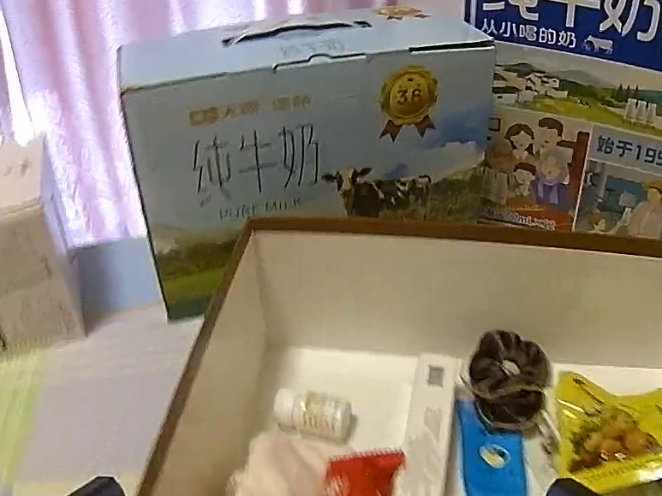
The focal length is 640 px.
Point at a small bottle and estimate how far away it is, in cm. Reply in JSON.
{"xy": [316, 416], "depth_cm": 41.6}
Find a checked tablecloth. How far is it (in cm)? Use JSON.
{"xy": [12, 418], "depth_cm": 43.5}
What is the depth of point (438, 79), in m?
0.44
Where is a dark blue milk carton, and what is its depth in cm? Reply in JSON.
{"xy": [603, 76], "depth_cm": 46.0}
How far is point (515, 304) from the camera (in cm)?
42.7
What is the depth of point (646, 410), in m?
0.35
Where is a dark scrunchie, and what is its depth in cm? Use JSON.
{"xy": [504, 384], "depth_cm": 40.0}
